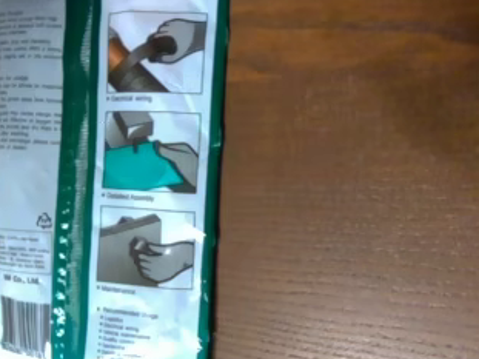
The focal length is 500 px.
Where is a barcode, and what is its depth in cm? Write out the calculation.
Pixel: (26, 316)
Edges: (26, 302), (26, 355)
Size in the image = 355 - 302 = 53 px
Actual size ≈ 3.0 cm
Distance from the camera = focal length * actual size / size in the image = 500 * 3.0 / 53 = 28.3 cm
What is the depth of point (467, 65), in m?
0.192
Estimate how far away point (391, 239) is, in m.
0.210
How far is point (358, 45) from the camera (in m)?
0.210
